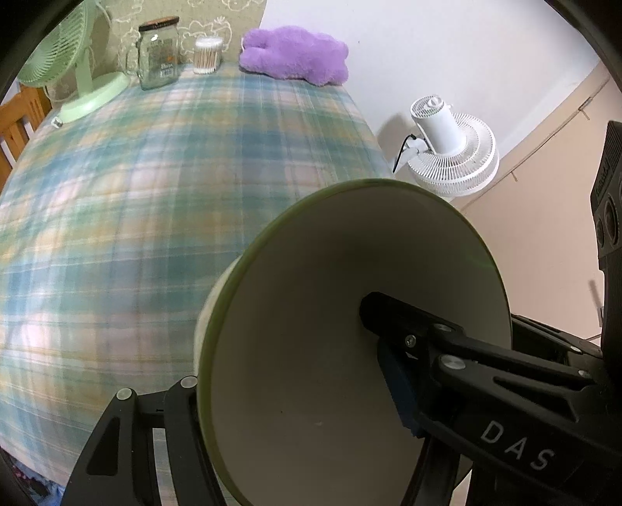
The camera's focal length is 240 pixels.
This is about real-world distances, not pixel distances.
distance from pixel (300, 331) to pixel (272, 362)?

1.8 centimetres

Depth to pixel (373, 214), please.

8.6 centimetres

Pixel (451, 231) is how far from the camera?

8.8 centimetres

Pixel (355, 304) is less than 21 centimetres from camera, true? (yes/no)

Yes

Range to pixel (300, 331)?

9.9 centimetres

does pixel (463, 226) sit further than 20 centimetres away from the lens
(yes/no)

No

